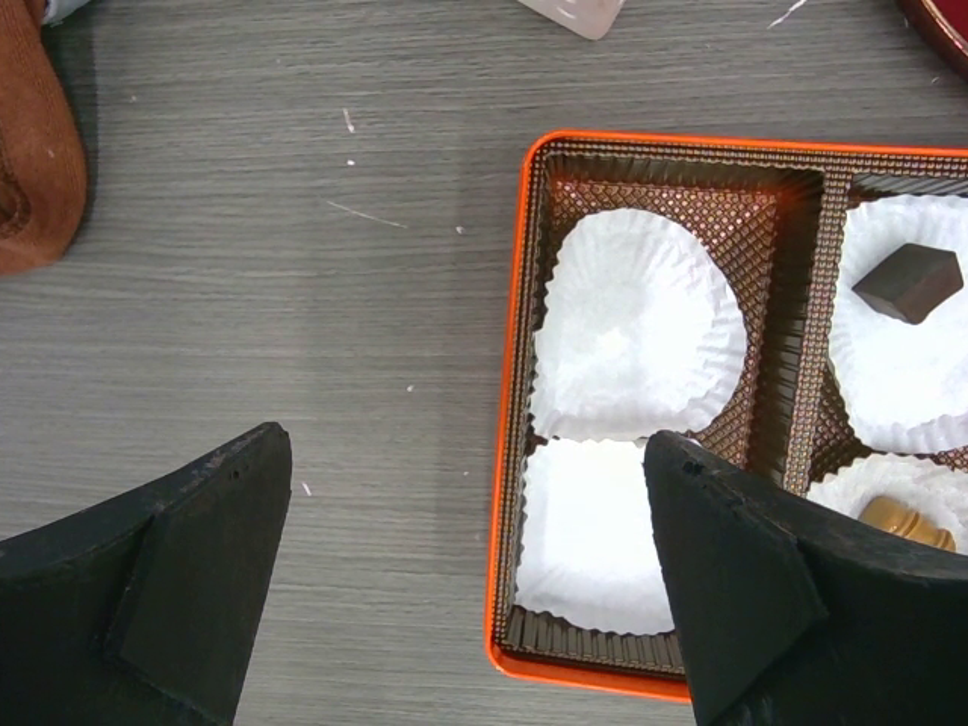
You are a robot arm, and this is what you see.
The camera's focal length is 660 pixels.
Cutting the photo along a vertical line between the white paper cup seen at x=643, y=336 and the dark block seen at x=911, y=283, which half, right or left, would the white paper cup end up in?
left
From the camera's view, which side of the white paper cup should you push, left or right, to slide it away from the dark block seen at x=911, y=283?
right
